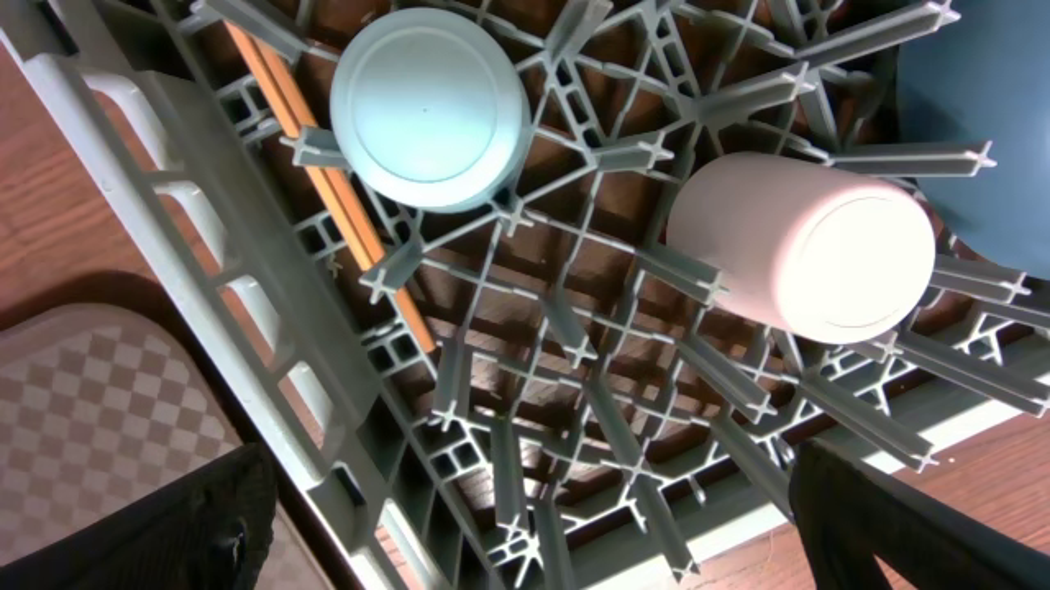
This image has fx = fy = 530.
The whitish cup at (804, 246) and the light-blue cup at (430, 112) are 13 cm apart.
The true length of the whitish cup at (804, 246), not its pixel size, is 10 cm.
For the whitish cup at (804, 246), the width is 6 cm.
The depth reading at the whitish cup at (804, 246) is 17 cm.
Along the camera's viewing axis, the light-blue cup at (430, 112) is 15 cm out.
